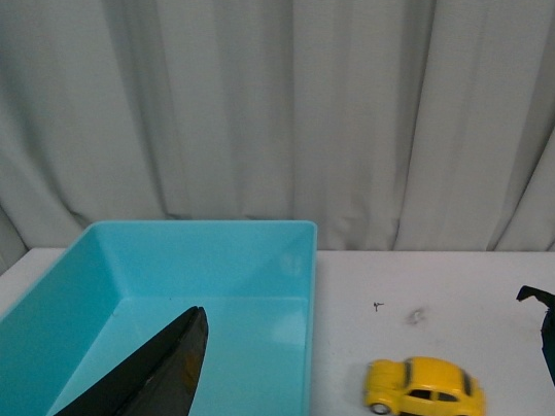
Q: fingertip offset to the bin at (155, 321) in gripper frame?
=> 7.9 inches to the left, 9.9 inches down, 10.3 inches forward
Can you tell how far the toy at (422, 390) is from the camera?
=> 13.8 inches
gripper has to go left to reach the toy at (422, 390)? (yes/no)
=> no
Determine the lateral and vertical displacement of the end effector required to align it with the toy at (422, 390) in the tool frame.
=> 2.8 inches to the right, 9.0 inches down
